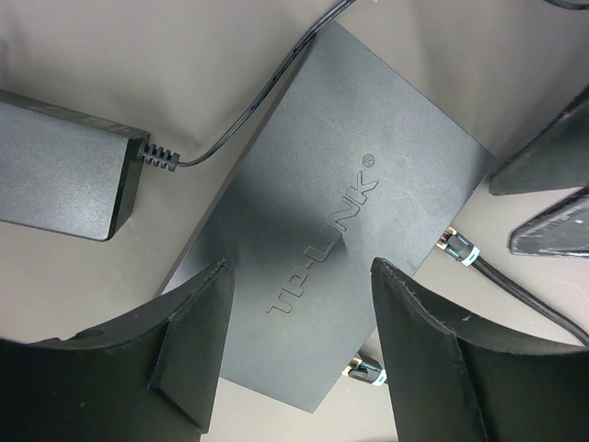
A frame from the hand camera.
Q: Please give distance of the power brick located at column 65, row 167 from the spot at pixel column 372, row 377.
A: It comes to 17.8 cm.
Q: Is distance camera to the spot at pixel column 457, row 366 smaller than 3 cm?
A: No
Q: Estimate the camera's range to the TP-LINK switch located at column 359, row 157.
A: The camera is 15.3 cm from the TP-LINK switch located at column 359, row 157.
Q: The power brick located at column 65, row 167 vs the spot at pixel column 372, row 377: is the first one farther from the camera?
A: No
